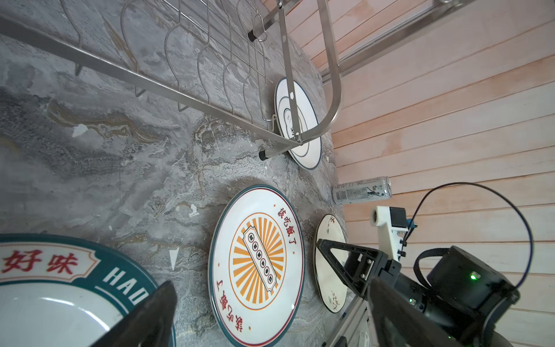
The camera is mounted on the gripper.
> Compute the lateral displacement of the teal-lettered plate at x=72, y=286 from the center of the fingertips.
Left by 13.8 centimeters.
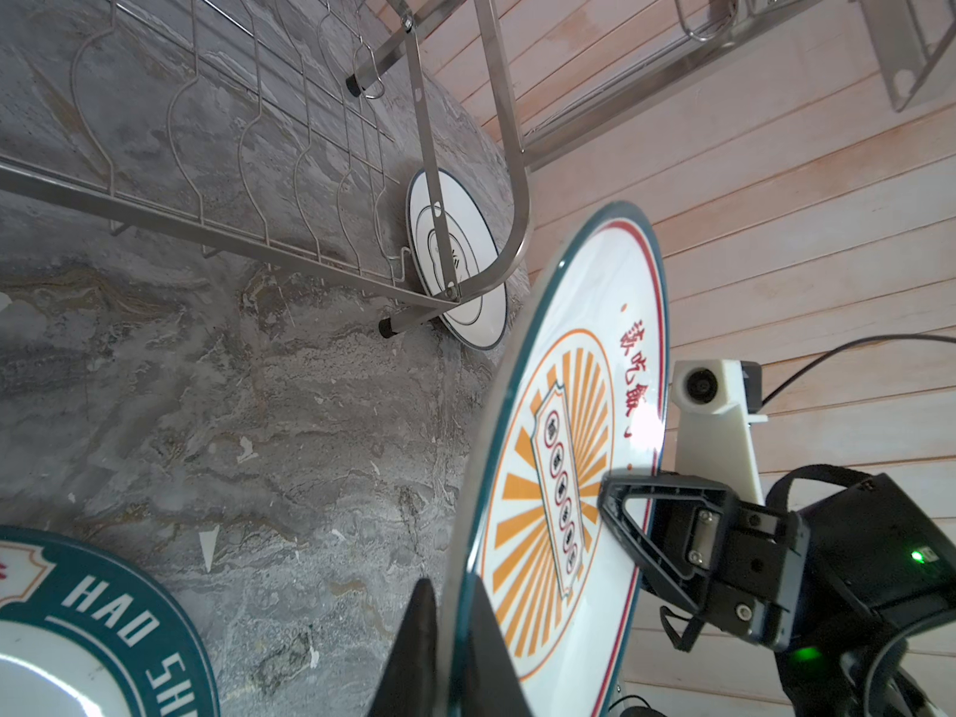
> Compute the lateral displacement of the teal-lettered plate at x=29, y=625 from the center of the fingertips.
Left by 15.3 centimeters.
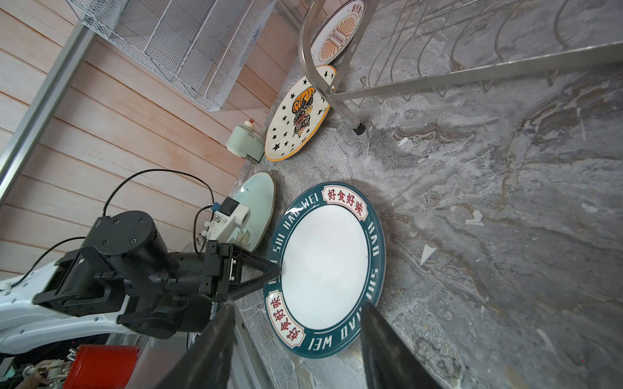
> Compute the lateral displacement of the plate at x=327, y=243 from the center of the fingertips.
Right by 4.5 centimeters.
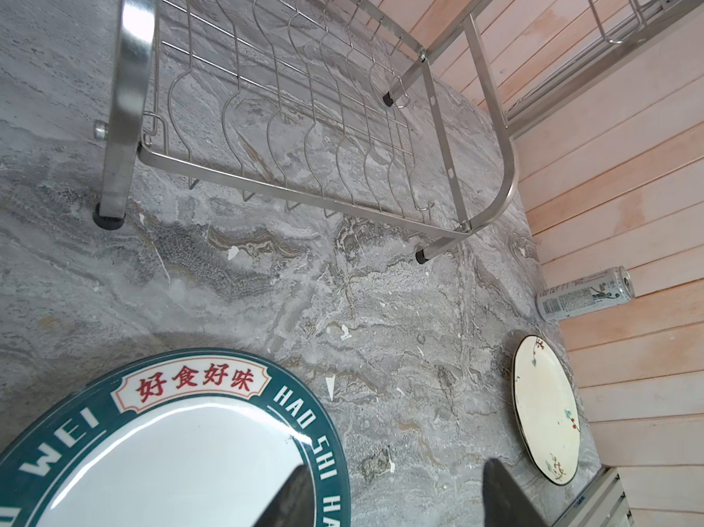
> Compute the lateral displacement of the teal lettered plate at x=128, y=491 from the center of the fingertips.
Left by 15.1 centimeters.
